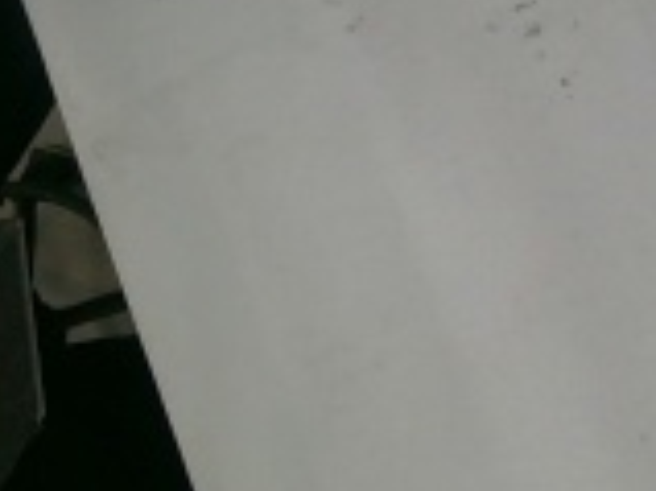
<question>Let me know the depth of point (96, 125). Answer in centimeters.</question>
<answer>Point (96, 125) sits about 36.1 cm away.</answer>
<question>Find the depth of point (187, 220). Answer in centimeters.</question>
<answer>Point (187, 220) sits about 35.4 cm away.</answer>
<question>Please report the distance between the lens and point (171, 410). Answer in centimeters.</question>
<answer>The depth is 35.4 cm.</answer>
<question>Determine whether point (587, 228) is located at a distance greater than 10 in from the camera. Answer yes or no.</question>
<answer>Yes.</answer>
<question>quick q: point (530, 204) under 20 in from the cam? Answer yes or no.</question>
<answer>Yes.</answer>
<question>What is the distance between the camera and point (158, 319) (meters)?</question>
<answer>It's about 0.355 m away.</answer>
